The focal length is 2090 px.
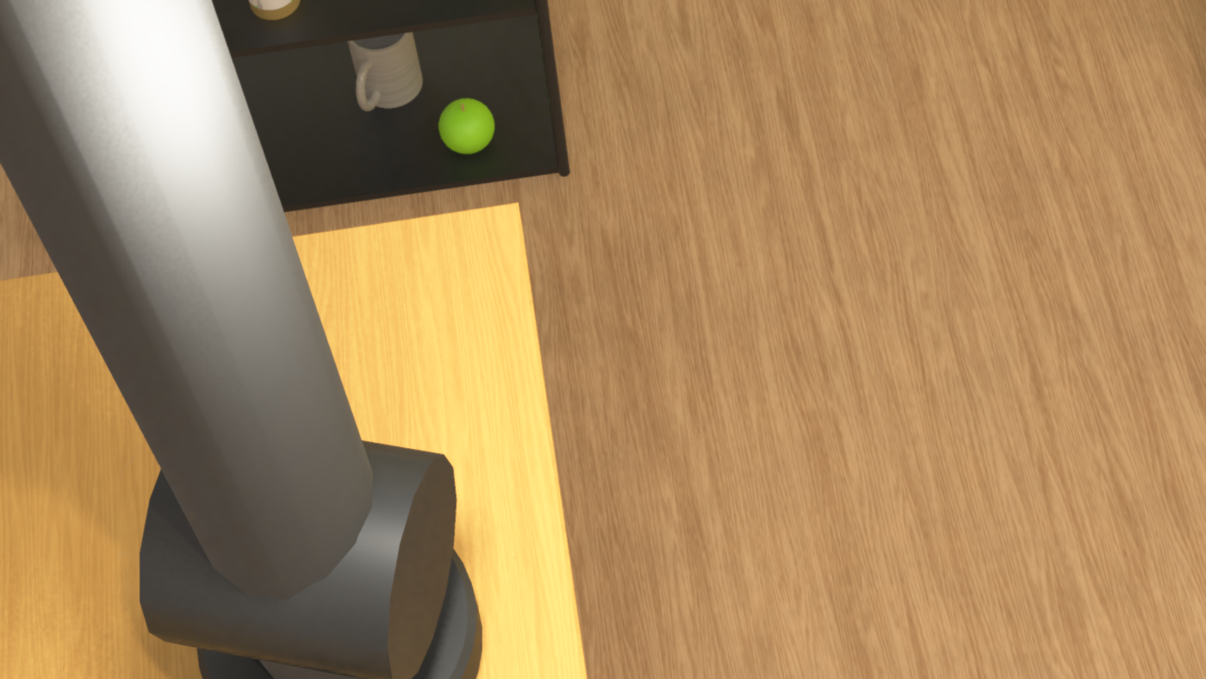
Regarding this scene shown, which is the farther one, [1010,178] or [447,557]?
[1010,178]

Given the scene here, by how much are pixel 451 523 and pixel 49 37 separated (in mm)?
454

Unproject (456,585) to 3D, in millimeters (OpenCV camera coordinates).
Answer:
(-74, 124, 1056)

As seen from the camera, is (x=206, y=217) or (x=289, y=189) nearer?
(x=206, y=217)

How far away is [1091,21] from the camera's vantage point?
2.361 m

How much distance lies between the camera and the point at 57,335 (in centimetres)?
119.3

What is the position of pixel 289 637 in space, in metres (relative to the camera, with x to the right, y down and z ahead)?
(-0.141, 0.133, 0.936)

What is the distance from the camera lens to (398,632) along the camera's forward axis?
3.081ft

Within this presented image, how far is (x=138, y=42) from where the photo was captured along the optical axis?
61.8 cm

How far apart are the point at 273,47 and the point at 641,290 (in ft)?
1.509

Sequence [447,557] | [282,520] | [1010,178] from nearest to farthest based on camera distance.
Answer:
[282,520] → [447,557] → [1010,178]

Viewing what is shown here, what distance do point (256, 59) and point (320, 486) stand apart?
5.266ft

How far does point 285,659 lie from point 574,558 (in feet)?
3.625

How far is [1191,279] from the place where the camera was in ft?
7.130

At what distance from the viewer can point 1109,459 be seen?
2.070 metres

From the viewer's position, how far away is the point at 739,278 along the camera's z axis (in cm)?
221.0

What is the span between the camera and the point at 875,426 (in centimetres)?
210.6

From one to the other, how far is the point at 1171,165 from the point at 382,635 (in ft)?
5.052

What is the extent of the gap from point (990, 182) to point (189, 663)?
1.375m

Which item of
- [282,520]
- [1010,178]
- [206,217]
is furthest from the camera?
[1010,178]

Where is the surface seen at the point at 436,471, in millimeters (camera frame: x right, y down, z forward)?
(-77, 61, 962)

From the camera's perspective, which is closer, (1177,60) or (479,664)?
(479,664)

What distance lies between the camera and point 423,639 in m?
0.988
